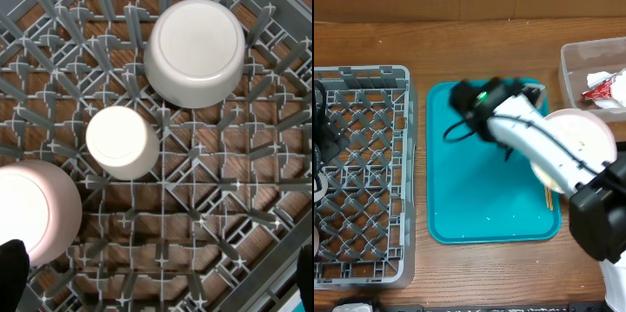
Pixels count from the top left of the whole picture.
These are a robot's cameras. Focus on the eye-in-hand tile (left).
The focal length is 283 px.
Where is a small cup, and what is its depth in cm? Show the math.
Pixel: (117, 141)
Edge pixels: (100, 164), (145, 120)
Size in the image = √((145 - 100)² + (164 - 120)²) = 63 px
Physical size ≈ 5.8 cm
Distance = focal length · physical size / size in the image = 283 · 5.8 / 63 = 26.1 cm
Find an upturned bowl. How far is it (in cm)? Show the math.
Pixel: (195, 52)
Edge pixels: (144, 54), (244, 54)
Size in the image = 244 - 144 = 100 px
Physical size ≈ 10.6 cm
Distance = focal length · physical size / size in the image = 283 · 10.6 / 100 = 30.0 cm
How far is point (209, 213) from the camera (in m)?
0.350
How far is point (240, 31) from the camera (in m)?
0.292
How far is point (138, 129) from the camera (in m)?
0.258
